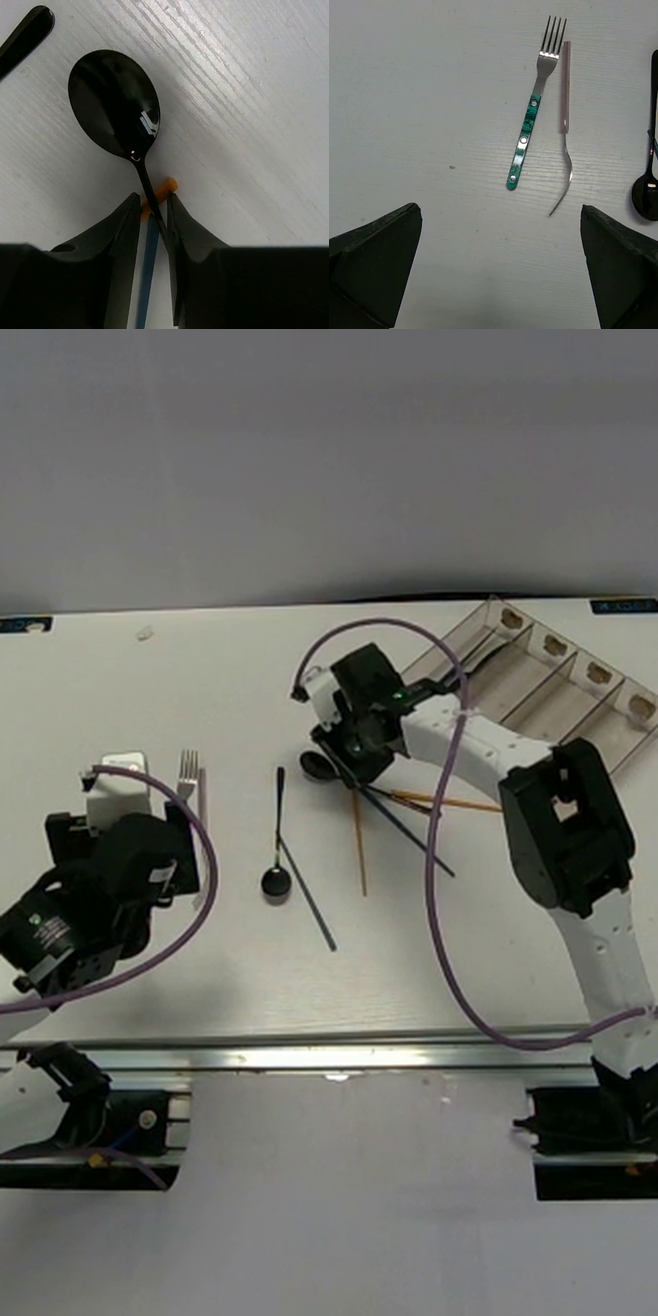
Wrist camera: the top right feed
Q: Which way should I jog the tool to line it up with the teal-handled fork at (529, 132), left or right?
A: right
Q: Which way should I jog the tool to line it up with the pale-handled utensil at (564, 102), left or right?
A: right
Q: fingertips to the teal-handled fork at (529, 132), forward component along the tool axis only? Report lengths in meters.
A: 0.17
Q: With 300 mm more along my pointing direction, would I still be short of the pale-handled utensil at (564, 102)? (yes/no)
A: No
